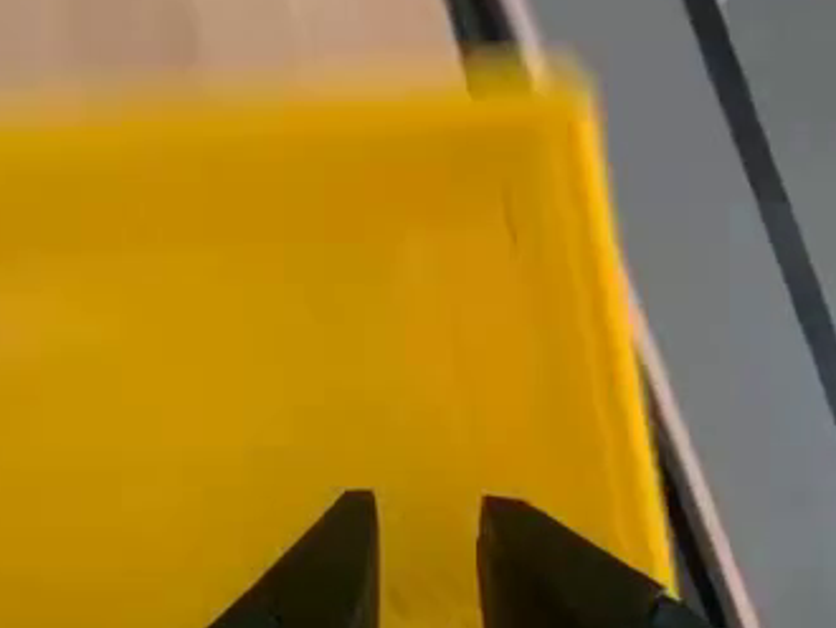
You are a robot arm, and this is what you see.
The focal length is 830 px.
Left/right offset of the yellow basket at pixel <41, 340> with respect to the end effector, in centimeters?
Just about 8.4 centimeters left.
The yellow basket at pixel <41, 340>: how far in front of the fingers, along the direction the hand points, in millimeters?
83 millimeters ahead.
